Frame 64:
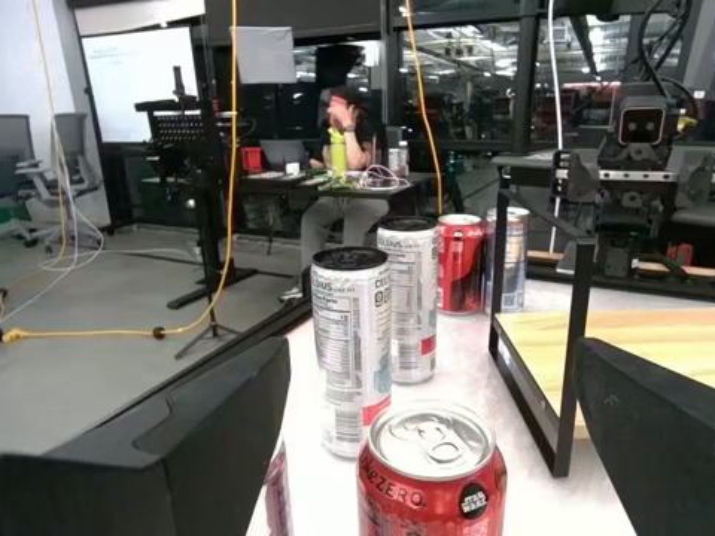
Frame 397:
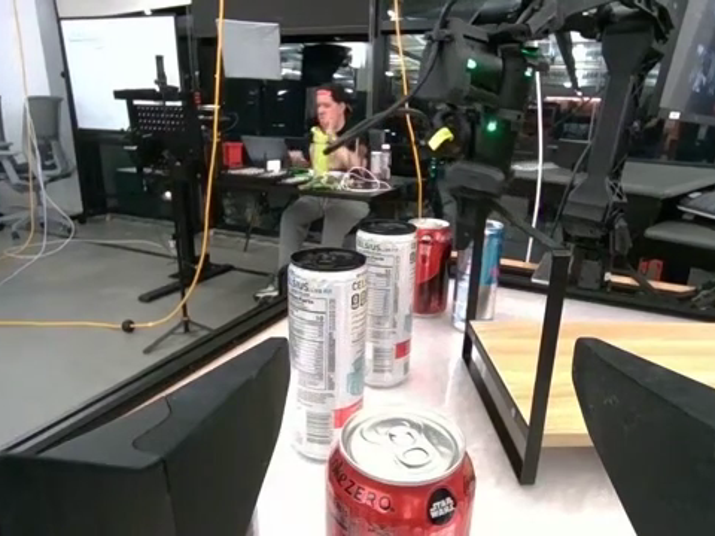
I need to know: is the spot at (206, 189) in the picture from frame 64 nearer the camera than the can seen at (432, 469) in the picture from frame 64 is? no
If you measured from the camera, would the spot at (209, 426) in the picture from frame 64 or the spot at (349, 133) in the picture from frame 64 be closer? The spot at (209, 426) in the picture from frame 64, it seems.
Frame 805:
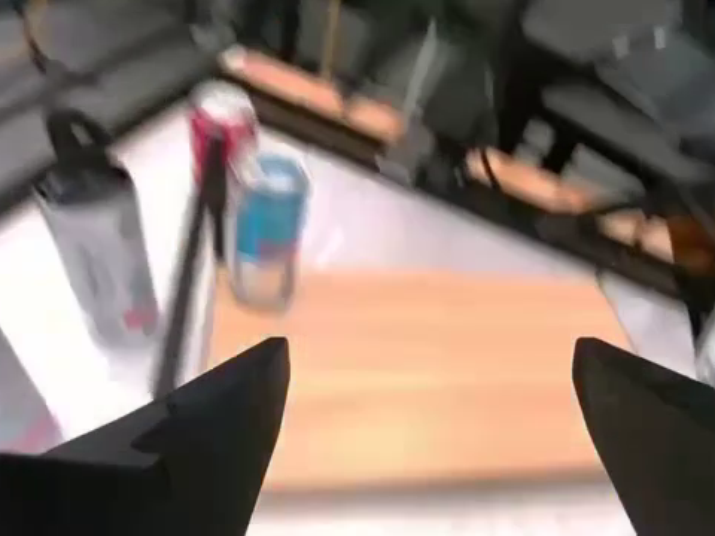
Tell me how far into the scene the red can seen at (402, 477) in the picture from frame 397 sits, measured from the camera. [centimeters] The red can seen at (402, 477) in the picture from frame 397 sits about 21 centimeters away.
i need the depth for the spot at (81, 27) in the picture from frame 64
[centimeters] About 450 centimeters.
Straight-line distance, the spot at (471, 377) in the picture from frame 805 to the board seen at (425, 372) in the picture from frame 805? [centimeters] Around 4 centimeters, point to point.
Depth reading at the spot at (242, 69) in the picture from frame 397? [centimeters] Looks like 349 centimeters.
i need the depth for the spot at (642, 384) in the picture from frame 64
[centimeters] Depth: 8 centimeters.
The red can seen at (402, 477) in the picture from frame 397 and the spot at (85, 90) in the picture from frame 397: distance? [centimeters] Estimated: 519 centimeters.
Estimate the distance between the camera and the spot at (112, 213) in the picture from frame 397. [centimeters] The camera is 485 centimeters from the spot at (112, 213) in the picture from frame 397.
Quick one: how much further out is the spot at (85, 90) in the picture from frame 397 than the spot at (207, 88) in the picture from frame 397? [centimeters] 84 centimeters, approximately.
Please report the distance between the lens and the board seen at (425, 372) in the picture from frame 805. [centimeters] Depth: 40 centimeters.
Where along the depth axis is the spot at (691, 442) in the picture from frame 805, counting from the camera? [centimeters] That's 7 centimeters.
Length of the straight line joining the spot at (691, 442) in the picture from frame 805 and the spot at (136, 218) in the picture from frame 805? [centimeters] Roughly 34 centimeters in a straight line.
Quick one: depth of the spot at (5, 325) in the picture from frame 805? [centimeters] Roughly 41 centimeters from the viewpoint.
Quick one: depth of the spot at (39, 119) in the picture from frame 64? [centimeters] Depth: 465 centimeters.
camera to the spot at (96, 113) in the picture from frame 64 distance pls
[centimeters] About 466 centimeters.
